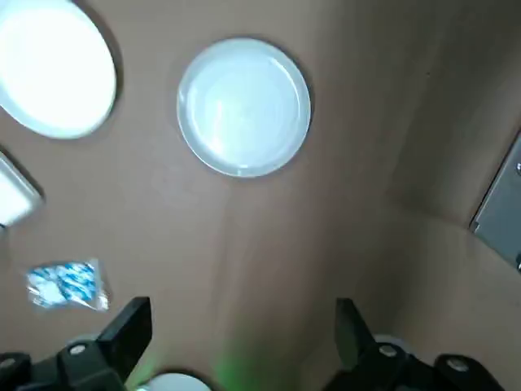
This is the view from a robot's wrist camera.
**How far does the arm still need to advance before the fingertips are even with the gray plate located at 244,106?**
Ignoring sideways offset, the gray plate located at 244,106 is ahead of the fingertips along the gripper's axis by 314 millimetres.

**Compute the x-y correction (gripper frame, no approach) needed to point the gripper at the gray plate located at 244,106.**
To center the gray plate located at 244,106 on the tool axis, the gripper moves 22 millimetres left and 146 millimetres up.

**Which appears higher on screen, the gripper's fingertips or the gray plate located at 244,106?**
The gray plate located at 244,106 is higher in the picture.

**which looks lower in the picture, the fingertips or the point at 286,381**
The point at 286,381 is lower in the picture.

